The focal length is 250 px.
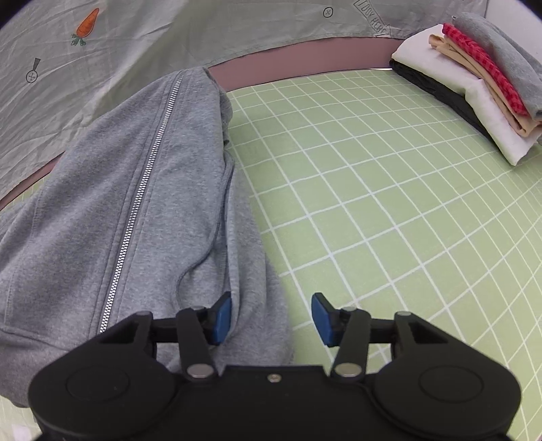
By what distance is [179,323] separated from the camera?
0.08 meters

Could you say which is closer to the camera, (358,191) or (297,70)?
(358,191)

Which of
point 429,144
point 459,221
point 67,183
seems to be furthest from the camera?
point 429,144

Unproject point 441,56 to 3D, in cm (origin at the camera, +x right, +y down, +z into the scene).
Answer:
(31.9, -34.5, 31.6)

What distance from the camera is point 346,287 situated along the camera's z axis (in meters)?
0.21

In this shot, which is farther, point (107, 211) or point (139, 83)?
point (139, 83)

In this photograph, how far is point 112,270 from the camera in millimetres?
161

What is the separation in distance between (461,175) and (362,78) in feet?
0.99

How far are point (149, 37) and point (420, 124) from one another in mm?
463

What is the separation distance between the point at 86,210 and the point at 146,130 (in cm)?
9.1

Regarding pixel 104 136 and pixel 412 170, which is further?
pixel 412 170

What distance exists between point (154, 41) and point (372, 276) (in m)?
0.45

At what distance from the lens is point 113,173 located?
0.600 feet

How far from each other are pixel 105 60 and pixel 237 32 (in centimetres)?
23.8

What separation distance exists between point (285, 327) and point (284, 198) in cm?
14.7

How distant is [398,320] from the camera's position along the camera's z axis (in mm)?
79

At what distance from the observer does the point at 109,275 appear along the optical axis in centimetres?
15.9

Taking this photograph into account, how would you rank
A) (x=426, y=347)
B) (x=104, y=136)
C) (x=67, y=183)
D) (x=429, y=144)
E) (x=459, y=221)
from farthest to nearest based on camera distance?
(x=429, y=144)
(x=459, y=221)
(x=104, y=136)
(x=67, y=183)
(x=426, y=347)

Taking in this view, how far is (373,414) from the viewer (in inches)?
1.57

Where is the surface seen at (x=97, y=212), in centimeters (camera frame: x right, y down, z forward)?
(-14.8, -1.8, 17.0)

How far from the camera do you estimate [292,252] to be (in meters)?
0.23

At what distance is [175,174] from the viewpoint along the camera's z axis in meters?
0.19

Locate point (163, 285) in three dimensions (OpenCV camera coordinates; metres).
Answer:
(-0.076, 0.033, 0.155)
